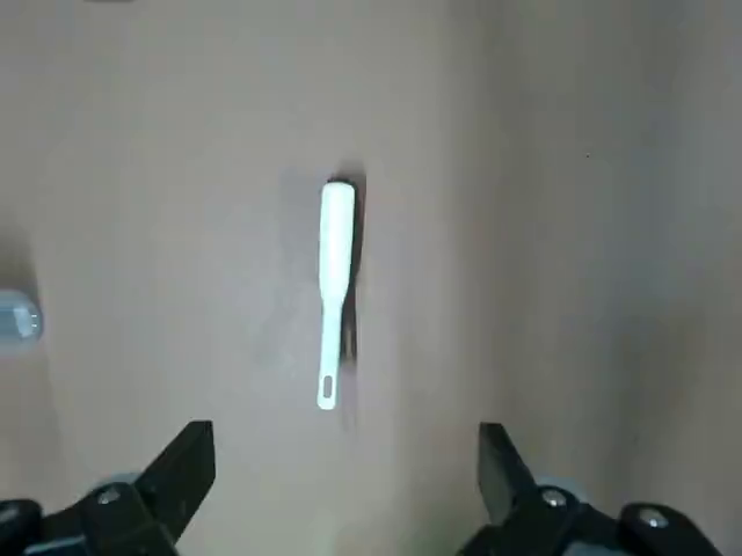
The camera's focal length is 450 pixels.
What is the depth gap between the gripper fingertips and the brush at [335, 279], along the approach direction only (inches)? 16.2 inches more.
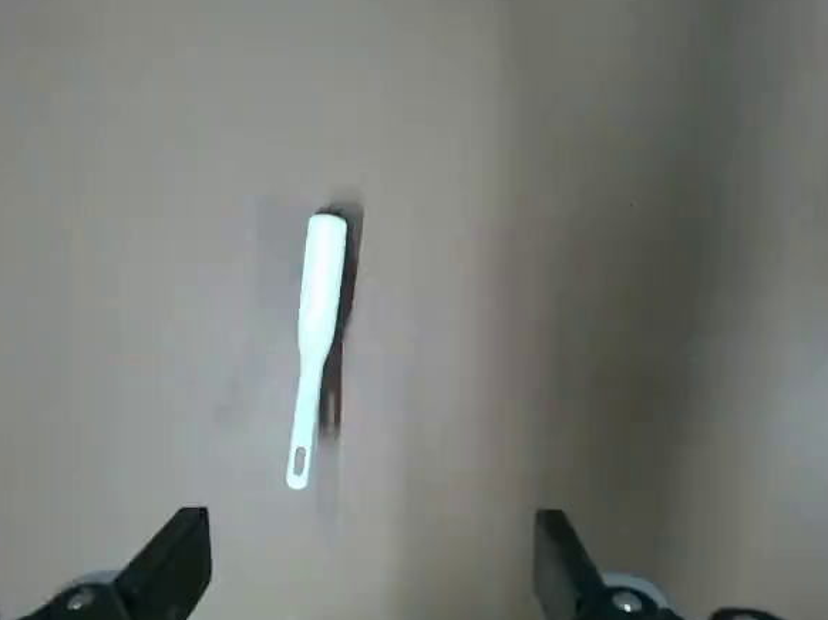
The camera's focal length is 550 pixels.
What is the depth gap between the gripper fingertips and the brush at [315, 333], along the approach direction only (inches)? 16.4 inches more.
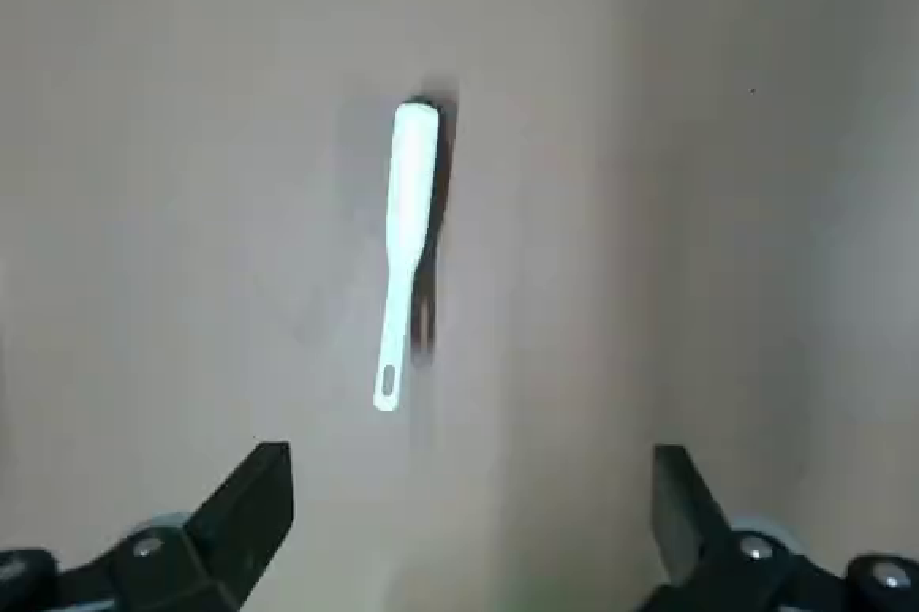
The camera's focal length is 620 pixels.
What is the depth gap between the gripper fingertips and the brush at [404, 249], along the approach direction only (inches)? 16.3 inches more.
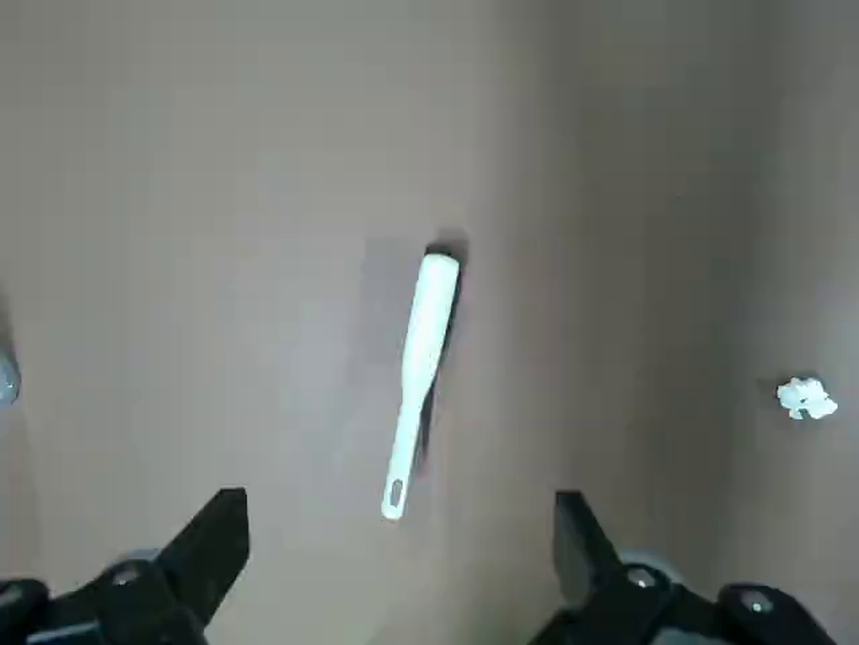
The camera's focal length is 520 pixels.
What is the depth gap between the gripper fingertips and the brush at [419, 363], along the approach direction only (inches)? 15.9 inches more.
